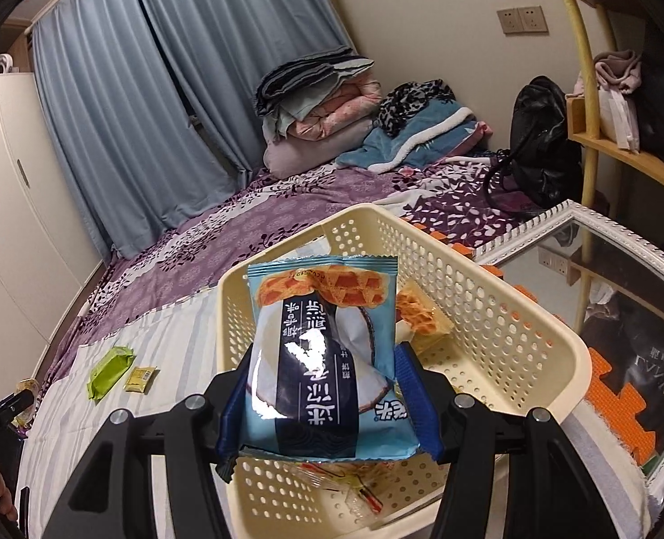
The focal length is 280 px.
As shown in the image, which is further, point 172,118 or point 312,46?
point 312,46

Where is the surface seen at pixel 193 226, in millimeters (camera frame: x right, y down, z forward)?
(-694, -221, 1247)

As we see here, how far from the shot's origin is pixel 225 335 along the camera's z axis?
0.689ft

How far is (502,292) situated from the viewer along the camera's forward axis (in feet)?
0.472

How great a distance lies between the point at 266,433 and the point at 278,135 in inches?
50.60

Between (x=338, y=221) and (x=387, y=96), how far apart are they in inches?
40.89

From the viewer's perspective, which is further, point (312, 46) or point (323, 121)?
point (312, 46)

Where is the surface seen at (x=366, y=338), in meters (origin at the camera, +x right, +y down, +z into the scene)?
(0.013, 0.026, 0.101)

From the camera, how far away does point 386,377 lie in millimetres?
91

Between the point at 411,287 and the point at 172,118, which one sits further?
the point at 172,118

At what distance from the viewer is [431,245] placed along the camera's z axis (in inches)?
8.18

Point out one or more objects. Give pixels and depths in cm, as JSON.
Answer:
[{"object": "small yellow packet", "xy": [141, 378], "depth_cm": 34.4}]

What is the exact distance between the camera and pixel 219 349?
0.191m

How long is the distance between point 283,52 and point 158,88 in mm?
721

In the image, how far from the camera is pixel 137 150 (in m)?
1.119

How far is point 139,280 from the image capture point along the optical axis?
38.33 inches

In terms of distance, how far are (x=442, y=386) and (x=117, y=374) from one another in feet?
1.895

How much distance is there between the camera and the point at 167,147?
3.800 ft
